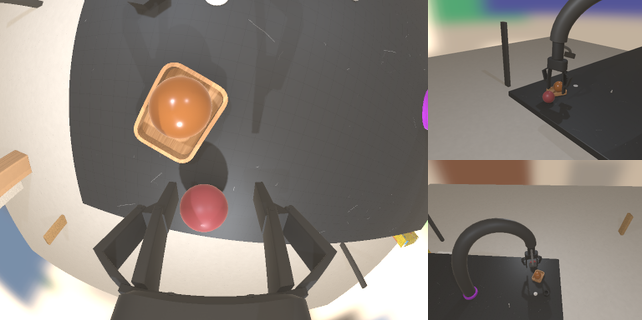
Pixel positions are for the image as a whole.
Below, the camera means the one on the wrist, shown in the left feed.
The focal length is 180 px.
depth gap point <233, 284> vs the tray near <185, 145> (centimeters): 186.7
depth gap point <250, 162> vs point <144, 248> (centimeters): 11.8
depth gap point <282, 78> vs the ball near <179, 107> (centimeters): 4.0
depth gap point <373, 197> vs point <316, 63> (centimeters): 7.8
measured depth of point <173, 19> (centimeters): 13.8
